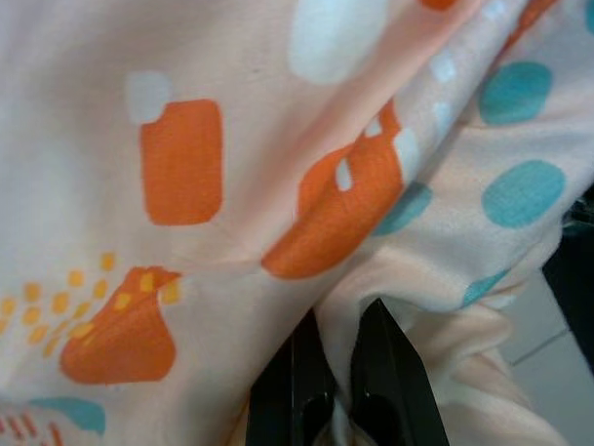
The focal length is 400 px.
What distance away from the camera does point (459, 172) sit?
8.0cm

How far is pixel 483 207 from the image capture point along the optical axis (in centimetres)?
8.0

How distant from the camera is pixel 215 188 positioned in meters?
0.077

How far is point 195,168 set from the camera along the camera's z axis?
3.11 inches

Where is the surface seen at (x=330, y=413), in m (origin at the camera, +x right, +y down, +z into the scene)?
(0.006, 0.034, 0.071)

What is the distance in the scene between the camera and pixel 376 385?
0.069 m

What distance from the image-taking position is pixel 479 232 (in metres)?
0.081

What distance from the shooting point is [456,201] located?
3.16 inches

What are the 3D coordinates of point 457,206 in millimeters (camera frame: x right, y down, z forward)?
(33, -3, 80)

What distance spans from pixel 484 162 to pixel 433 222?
1.6 centimetres

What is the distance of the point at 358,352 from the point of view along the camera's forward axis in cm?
7.1

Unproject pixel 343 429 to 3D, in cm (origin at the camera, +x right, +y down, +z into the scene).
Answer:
(0.8, 3.7, 7.1)

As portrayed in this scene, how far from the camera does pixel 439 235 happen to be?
0.270 feet
